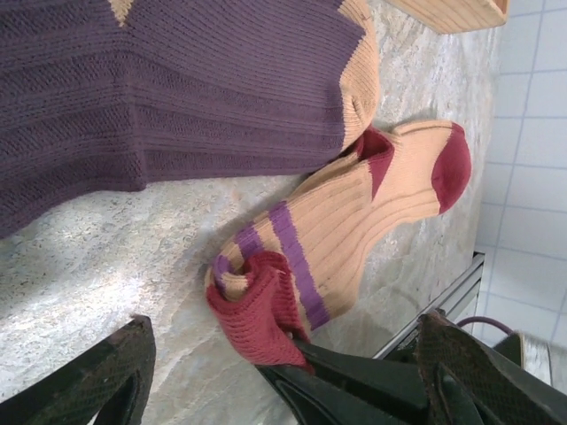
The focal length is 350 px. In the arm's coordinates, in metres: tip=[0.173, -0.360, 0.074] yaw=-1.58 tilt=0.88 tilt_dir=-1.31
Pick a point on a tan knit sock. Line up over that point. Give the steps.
Tan knit sock: at (408, 174)
Spot straight below the gripper: (162, 270)
Error right in the image ~ 0.201 m
Error up in the image ~ 0.014 m
Image right, in the arm's axes = (cos(yaw), sin(yaw)) = (cos(-1.58), sin(-1.58)) = (-0.009, -1.000)
Image up, in the arm's axes = (-sin(yaw), cos(yaw)) = (1.000, -0.009)
Move = error right * image right + error up * image up = 0.201 * (-0.009, -1.000) + 0.014 * (1.000, -0.009) = (0.012, -0.201) m
New position = tip + move = (0.173, -0.360) + (0.012, -0.201) = (0.185, -0.561) m
Length of the move = sqrt(0.012**2 + (-0.201)**2) = 0.201 m
Lined up before the move (within 0.02 m)? 0.201 >= 0.02, so no
